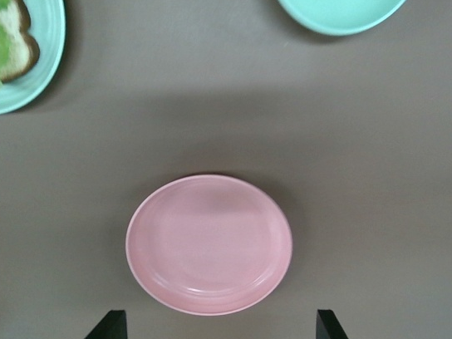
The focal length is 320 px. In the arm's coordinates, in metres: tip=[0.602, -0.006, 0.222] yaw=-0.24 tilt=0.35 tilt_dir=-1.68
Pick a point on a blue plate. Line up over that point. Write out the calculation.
Blue plate: pixel (45, 5)
Going straight down, the gripper lands at: (223, 166)
Gap right in the image ≈ -0.156 m
Gap up in the image ≈ 0.164 m
Image right, in the arm's axes = (cos(yaw), sin(yaw)) = (cos(-0.24), sin(-0.24)) = (0.971, -0.238)
Image up, in the arm's axes = (-sin(yaw), cos(yaw)) = (0.238, 0.971)
Move = gap right * image right + gap up * image up = -0.156 * (0.971, -0.238) + 0.164 * (0.238, 0.971) = (-0.112, 0.196) m
Target = tip + move = (0.602, -0.006) + (-0.112, 0.196) = (0.490, 0.190) m
Distance to move = sqrt((-0.112)^2 + 0.196^2) = 0.226 m
Lined up already (within 0.02 m)? 0.226 >= 0.02, so no
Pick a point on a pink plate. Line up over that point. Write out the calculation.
Pink plate: pixel (209, 238)
Going straight down, the gripper lands at: (223, 166)
Gap right in the image ≈ -0.022 m
Gap up in the image ≈ -0.093 m
Image right, in the arm's axes = (cos(yaw), sin(yaw)) = (cos(-0.24), sin(-0.24)) = (0.971, -0.238)
Image up, in the arm's axes = (-sin(yaw), cos(yaw)) = (0.238, 0.971)
Move = gap right * image right + gap up * image up = -0.022 * (0.971, -0.238) + (-0.093) * (0.238, 0.971) = (-0.043, -0.085) m
Target = tip + move = (0.602, -0.006) + (-0.043, -0.085) = (0.559, -0.091) m
Distance to move = sqrt((-0.043)^2 + (-0.085)^2) = 0.095 m
Lined up already (within 0.02 m)? 0.095 >= 0.02, so no
